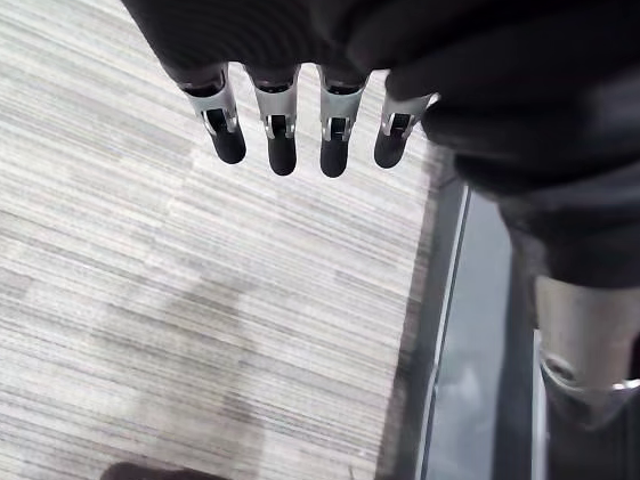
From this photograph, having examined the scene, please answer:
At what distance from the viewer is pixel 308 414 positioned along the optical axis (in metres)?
0.513

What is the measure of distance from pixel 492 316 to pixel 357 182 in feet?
1.081

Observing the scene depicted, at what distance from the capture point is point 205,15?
2.82 inches

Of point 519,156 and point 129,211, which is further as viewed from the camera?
point 129,211

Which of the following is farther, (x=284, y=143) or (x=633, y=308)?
(x=284, y=143)

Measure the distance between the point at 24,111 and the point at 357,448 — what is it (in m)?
0.729

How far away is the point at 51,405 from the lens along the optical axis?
1.443 feet

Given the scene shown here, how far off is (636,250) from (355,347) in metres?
0.530

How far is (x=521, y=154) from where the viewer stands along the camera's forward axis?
6.1 cm

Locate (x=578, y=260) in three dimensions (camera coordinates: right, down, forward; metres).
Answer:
(0.051, 0.004, 0.068)

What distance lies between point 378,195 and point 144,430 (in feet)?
1.740

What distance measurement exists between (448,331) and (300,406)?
0.245 m

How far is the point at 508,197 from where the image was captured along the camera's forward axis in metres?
0.070

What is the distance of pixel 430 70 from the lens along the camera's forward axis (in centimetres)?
6.3

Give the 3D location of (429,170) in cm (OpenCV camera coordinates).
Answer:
(22.8, -14.4, 72.3)

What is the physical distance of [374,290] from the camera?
1.988ft

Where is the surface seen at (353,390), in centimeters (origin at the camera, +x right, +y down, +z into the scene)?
(5.3, 23.8, 54.0)

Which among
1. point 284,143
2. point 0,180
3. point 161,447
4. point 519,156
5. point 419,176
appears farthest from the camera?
point 419,176

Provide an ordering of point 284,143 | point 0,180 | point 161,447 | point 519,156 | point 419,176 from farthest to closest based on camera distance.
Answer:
point 419,176, point 0,180, point 161,447, point 284,143, point 519,156

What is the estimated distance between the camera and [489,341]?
19.09 inches

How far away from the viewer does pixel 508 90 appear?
0.057 metres

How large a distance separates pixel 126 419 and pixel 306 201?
42.2 centimetres

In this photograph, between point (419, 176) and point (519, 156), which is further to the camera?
point (419, 176)
